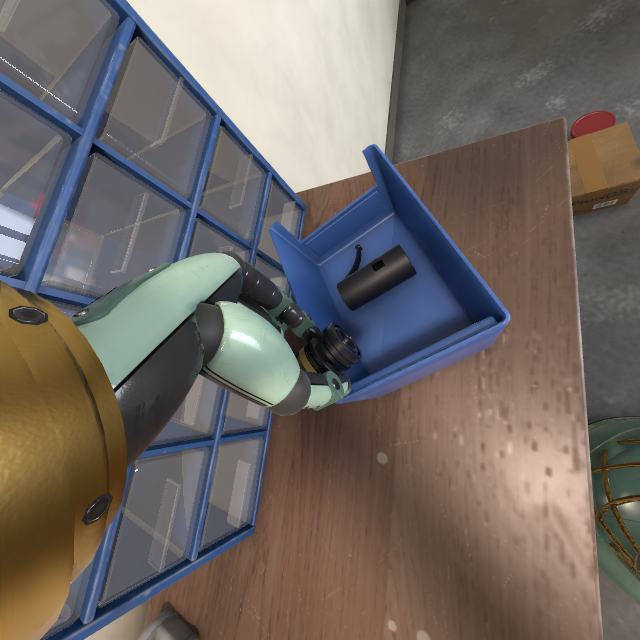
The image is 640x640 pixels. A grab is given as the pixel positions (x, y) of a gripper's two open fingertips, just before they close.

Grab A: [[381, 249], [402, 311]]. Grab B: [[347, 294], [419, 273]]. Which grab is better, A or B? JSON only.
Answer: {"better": "A", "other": "blocked"}

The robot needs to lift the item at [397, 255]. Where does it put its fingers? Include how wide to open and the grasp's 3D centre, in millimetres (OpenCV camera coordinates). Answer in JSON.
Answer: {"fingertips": [[364, 258], [399, 314]], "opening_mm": 77, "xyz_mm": [63, -37, 273]}

